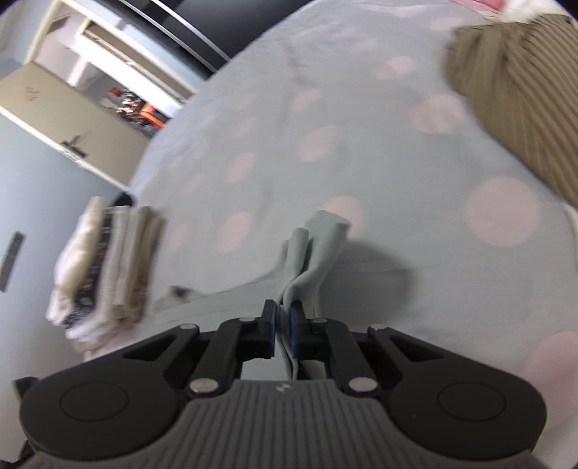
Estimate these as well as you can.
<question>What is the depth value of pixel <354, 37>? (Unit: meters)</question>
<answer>0.465 meters.</answer>
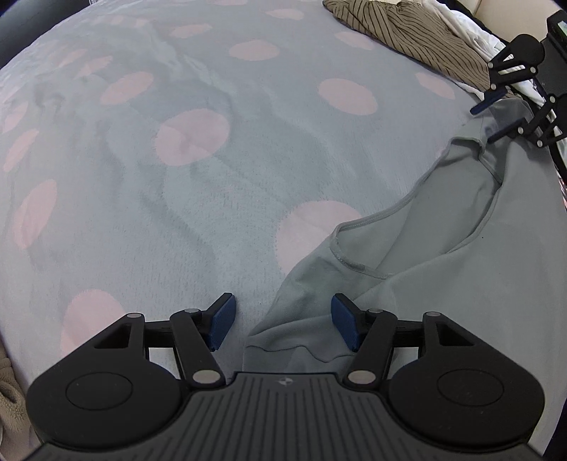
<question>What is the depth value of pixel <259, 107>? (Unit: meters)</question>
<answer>0.232 meters.</answer>
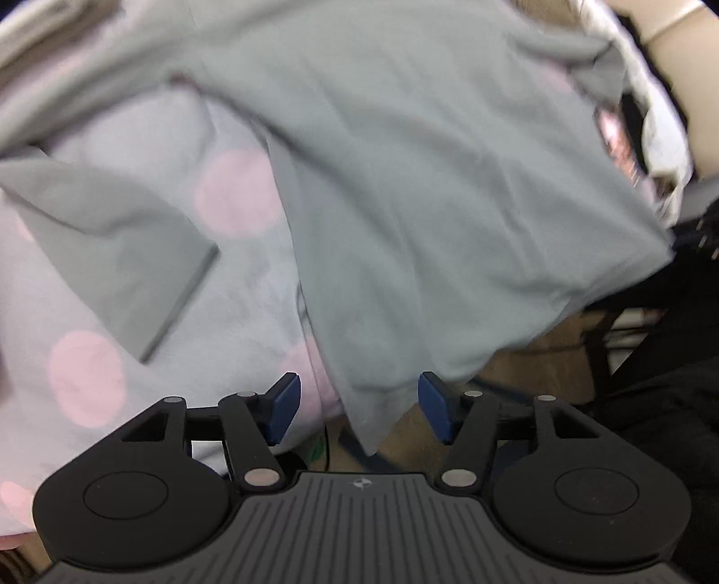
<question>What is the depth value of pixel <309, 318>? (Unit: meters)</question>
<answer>0.212 meters.</answer>
